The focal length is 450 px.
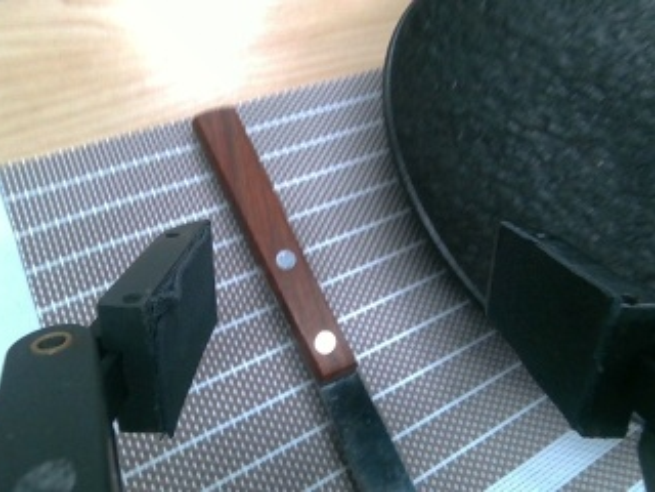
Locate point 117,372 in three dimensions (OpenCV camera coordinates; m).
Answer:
(-0.032, 0.019, 0.066)

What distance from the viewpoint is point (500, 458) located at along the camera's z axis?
13.8 centimetres

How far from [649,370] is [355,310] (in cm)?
8.6

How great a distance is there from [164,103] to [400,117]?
0.327 ft

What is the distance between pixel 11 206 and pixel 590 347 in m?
0.154

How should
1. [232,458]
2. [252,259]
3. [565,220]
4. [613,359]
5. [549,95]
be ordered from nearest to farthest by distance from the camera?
1. [613,359]
2. [232,458]
3. [252,259]
4. [565,220]
5. [549,95]

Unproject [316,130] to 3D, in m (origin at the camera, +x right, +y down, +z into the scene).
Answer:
(-0.004, -0.044, 0.169)

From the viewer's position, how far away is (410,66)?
6.42 inches

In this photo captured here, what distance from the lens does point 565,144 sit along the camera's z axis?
0.600ft

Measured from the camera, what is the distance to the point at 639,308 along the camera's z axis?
2.68 inches

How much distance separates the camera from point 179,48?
0.196m

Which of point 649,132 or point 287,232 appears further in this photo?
point 649,132

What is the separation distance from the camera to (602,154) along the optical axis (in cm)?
18.6

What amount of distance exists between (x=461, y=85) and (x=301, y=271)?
101 millimetres

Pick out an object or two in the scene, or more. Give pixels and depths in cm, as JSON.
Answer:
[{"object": "dark plate", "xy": [592, 134], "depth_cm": 18.9}, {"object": "knife", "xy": [277, 255], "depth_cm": 13.5}]

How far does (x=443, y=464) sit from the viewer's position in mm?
133

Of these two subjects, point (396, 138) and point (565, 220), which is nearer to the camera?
point (396, 138)

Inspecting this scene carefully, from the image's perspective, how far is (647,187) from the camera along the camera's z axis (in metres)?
0.184
